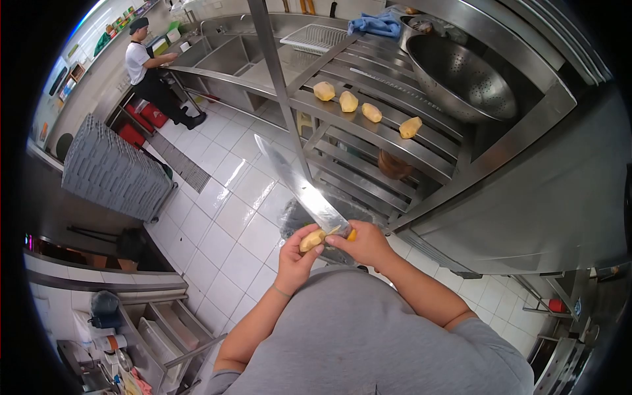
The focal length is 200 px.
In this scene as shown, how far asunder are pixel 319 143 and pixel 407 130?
1.384 ft

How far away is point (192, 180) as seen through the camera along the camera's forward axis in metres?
1.461

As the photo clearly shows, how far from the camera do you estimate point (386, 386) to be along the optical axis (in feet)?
0.510

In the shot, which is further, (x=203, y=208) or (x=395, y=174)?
(x=203, y=208)

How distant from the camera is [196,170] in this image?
1465mm

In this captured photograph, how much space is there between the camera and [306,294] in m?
0.369

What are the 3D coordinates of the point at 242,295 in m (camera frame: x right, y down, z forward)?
(-0.638, 0.615, 1.261)

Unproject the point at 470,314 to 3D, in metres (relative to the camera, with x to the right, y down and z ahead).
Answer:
(0.301, 0.228, 0.318)

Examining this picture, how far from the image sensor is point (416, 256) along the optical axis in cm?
122.1

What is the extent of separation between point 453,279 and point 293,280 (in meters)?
1.284

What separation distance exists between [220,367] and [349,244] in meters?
0.389

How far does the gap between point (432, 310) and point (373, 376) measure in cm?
21.4

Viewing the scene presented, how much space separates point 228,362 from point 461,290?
57.66 inches

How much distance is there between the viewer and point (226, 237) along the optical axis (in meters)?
1.361

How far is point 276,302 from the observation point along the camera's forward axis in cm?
38.2

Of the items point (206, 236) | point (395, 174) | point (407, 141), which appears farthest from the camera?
point (206, 236)

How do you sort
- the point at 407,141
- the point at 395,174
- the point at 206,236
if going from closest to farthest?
the point at 407,141 → the point at 395,174 → the point at 206,236

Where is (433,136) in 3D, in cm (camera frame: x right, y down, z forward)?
(23.5, -16.8, 40.2)

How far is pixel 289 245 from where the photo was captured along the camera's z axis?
0.407 meters

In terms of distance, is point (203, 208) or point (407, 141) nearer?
point (407, 141)

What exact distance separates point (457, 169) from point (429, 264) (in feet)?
3.362

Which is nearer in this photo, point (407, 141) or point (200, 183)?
point (407, 141)

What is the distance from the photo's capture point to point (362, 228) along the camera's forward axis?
0.411 m
